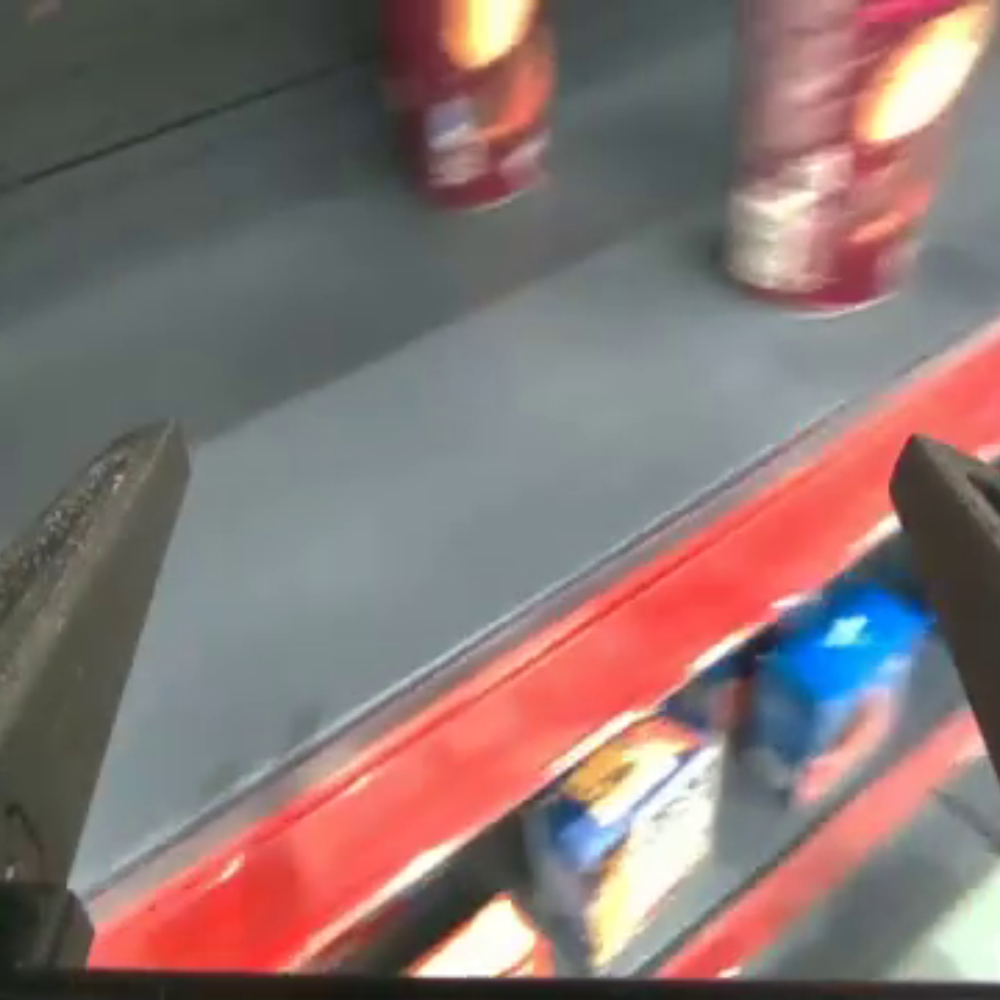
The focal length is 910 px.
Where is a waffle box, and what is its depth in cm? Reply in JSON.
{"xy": [618, 829], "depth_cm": 46.2}
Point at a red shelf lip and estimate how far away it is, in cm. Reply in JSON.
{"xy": [259, 904], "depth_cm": 22.5}
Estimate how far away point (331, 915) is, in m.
0.24
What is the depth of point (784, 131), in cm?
30.7
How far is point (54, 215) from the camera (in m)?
0.43
